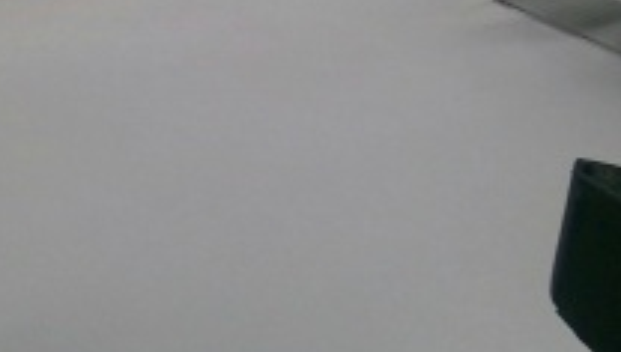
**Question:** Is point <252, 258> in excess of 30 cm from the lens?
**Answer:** No.

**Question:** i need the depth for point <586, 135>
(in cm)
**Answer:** Approximately 34.4 cm.

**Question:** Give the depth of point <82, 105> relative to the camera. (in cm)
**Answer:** Approximately 29.5 cm.

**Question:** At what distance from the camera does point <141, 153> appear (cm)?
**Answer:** Approximately 27.1 cm.

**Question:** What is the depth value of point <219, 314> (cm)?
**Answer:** Approximately 20.7 cm.

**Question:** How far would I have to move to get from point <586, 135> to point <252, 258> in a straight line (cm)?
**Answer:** Approximately 19.6 cm.

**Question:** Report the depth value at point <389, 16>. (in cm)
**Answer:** Approximately 44.5 cm.

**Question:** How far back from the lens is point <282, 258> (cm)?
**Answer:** Approximately 23.4 cm.

